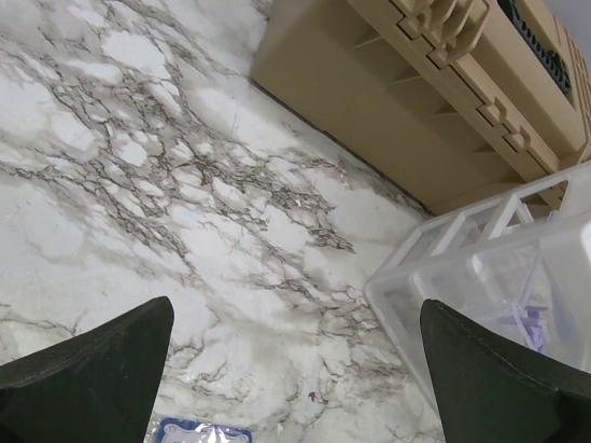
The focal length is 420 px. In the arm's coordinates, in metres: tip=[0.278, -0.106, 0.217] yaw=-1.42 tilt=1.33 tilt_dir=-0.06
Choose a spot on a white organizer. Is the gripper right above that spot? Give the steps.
White organizer: pixel (561, 281)
Going straight down, the gripper lands at: (114, 365)
Gap right in the image ≈ 0.273 m
Gap up in the image ≈ 0.067 m
Image right, in the arm's axes = (cos(yaw), sin(yaw)) = (cos(-1.42), sin(-1.42)) = (0.150, -0.989)
Image up, in the arm's axes = (-sin(yaw), cos(yaw)) = (0.989, 0.150)
Move = gap right × image right + gap up × image up = 0.273 × (0.150, -0.989) + 0.067 × (0.989, 0.150) = (0.107, -0.260) m
Goal = tip + move = (0.278, -0.106) + (0.107, -0.260) = (0.385, -0.366) m
Length of the move = √(0.107² + (-0.260)²) = 0.281 m
Lined up (within 0.02 m)? 0.281 ≥ 0.02, so no
